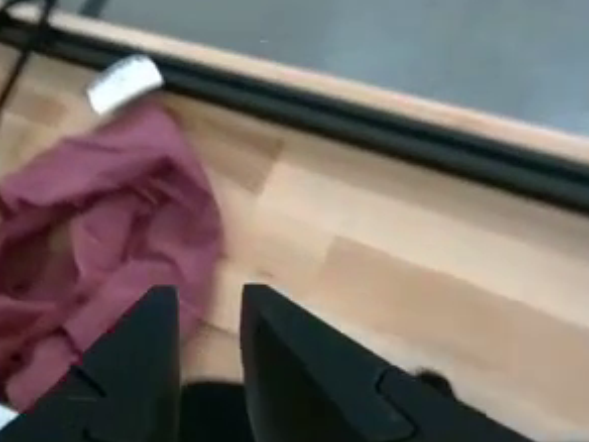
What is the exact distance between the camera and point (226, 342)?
375mm

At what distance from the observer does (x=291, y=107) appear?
0.417 metres

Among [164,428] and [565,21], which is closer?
[164,428]

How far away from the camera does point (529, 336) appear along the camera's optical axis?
1.139ft

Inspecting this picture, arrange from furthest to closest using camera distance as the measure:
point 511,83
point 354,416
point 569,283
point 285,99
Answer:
1. point 511,83
2. point 285,99
3. point 569,283
4. point 354,416

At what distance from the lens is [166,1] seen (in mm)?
1651

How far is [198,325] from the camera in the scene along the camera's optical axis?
1.255 ft

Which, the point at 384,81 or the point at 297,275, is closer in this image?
the point at 297,275

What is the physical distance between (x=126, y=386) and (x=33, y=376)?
312 millimetres

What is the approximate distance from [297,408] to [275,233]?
32.1cm

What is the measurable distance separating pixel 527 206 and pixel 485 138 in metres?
0.042

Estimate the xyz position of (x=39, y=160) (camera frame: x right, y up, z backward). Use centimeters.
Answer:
(-16.6, 4.0, -40.8)

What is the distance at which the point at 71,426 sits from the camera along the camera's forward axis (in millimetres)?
60

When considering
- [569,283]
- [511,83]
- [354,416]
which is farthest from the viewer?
[511,83]

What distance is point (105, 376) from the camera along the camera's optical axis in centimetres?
7.1

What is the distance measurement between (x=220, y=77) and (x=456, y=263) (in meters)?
0.188

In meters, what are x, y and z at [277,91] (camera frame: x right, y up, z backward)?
(-0.012, 0.081, -0.419)

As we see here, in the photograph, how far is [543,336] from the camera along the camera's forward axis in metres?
0.346

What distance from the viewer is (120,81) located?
0.435 metres

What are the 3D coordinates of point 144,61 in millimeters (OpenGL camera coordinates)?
(-103, 110, -439)

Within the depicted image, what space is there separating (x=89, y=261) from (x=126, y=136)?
0.281 ft

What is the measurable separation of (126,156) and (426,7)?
119.9cm
